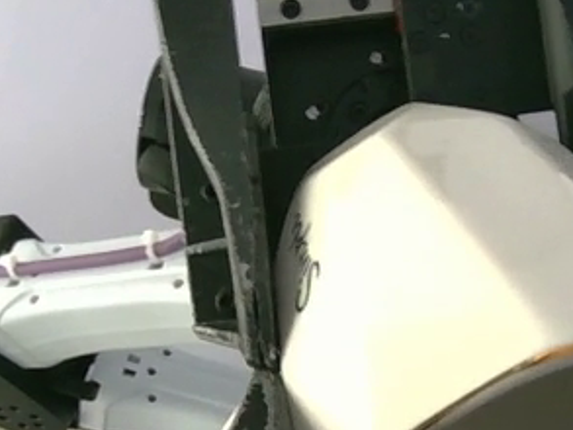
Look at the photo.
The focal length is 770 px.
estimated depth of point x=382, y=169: 14 cm
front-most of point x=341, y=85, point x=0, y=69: point x=341, y=85
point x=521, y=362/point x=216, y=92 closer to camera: point x=521, y=362
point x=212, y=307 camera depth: 20 cm
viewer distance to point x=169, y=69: 20 cm
